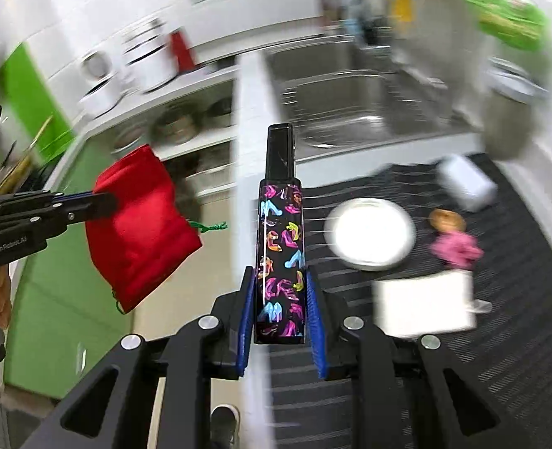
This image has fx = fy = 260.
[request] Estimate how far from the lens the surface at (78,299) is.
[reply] About 84.5 centimeters from the camera.
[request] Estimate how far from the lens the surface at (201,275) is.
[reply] About 131.2 centimeters from the camera.
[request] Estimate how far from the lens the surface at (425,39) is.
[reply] About 46.8 centimeters from the camera.
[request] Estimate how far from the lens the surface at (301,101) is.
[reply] About 65.3 centimeters from the camera.
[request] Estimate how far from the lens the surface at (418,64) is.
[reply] About 55.3 centimeters from the camera.
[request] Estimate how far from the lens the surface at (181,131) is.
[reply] About 127.7 centimeters from the camera.
